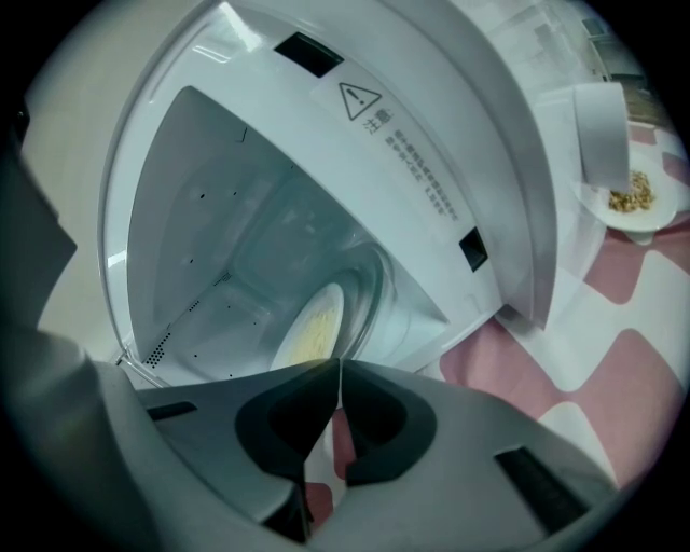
From where this photo was taken, how far away is the spot at (229, 360)?

The camera is 22.2 centimeters from the spot at (229, 360).

How far into the scene is the spot at (472, 341), counting from the camera?

The spot at (472, 341) sits about 10.0 centimeters away.

Compared with the spot at (275, 198), is the spot at (225, 273) closer to the camera?

No.

What's farther from the viewpoint: the spot at (217, 228) or the spot at (441, 376)?

The spot at (217, 228), it's more distant.

If I'm looking through this camera, how far away is the spot at (475, 323)?

It's 9.0 centimeters away.

